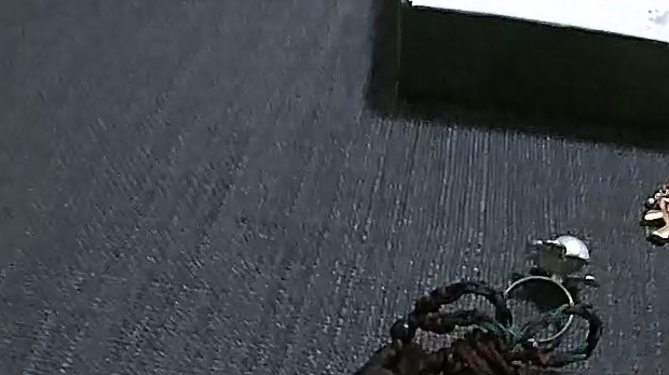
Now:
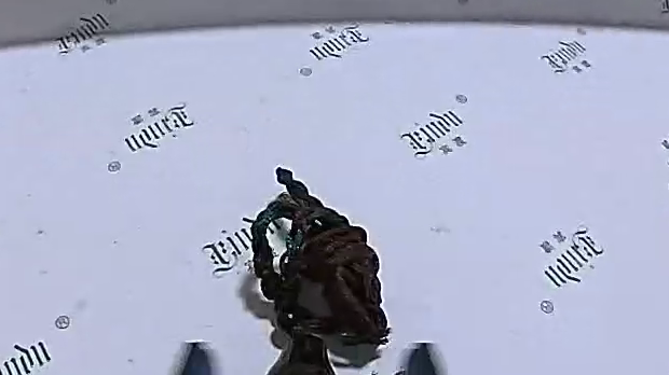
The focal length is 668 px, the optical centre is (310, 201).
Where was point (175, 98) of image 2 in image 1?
out of view
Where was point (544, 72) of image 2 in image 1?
out of view
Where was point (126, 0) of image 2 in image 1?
out of view
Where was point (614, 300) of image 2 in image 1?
out of view
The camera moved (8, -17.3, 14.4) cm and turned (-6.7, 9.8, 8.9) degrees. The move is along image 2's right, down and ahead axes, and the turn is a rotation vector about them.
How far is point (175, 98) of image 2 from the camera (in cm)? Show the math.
In image 1: out of view, so can't triangulate
Estimated depth ≈ 17.3 cm
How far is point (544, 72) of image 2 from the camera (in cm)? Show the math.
In image 1: out of view, so can't triangulate
Estimated depth ≈ 18.6 cm
